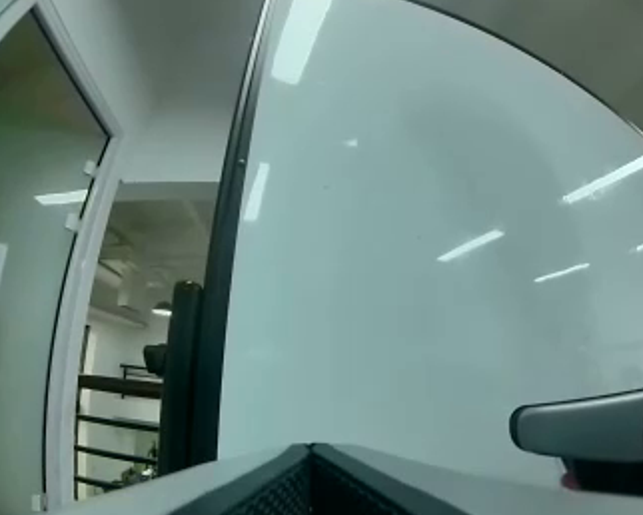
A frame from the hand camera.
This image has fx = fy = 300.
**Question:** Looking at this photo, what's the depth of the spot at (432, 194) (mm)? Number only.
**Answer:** 297

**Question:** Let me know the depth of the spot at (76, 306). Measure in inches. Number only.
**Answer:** 45.8

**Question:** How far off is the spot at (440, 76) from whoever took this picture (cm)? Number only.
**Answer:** 38.2

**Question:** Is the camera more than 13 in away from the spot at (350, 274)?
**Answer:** no

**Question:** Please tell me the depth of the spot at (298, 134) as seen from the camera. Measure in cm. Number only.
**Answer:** 28.2

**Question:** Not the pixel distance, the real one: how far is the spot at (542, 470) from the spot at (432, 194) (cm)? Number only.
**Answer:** 30.6

